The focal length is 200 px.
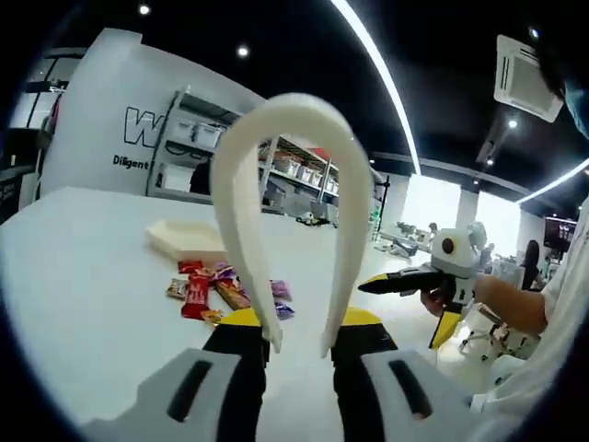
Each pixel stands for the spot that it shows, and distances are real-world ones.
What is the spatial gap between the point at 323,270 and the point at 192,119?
8.446 feet

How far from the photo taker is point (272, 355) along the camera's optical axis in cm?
15.5

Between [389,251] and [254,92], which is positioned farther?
[254,92]

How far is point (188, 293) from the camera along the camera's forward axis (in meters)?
0.193

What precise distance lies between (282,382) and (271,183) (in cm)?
346.5

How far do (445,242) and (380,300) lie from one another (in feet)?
0.610

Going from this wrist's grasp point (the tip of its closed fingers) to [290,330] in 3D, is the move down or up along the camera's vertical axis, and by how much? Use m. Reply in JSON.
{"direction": "down", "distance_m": 0.079}

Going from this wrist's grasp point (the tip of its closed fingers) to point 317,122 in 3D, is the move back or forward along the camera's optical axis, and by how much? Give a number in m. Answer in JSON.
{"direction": "back", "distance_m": 0.087}

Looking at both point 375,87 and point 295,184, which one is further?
point 295,184

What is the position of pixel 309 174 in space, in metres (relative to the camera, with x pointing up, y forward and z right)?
(0.830, 3.387, 0.193)

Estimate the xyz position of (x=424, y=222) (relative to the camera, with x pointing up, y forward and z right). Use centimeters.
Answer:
(-3.2, 472.2, 359.6)

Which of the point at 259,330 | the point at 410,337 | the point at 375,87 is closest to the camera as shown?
the point at 259,330

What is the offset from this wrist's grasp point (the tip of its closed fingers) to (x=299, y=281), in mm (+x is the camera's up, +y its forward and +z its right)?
(-65, 239, 4)

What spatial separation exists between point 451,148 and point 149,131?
218.11 inches

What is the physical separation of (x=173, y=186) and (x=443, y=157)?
5.614 metres

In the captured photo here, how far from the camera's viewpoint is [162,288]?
0.197 m

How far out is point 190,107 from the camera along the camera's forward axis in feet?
6.025

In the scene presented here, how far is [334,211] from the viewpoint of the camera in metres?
3.293

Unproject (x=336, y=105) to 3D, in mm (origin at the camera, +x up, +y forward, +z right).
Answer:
(2114, 3058, 686)

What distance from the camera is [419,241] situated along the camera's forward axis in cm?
298.3

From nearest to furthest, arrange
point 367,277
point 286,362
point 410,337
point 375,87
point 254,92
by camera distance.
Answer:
point 286,362 < point 410,337 < point 367,277 < point 375,87 < point 254,92

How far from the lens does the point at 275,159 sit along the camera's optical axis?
314.5 cm

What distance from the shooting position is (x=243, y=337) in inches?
2.89

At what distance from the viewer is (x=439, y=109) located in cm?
212.6

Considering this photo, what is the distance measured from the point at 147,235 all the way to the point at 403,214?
5905 mm

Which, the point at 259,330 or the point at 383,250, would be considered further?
the point at 383,250

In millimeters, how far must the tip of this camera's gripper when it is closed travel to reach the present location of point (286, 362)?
89
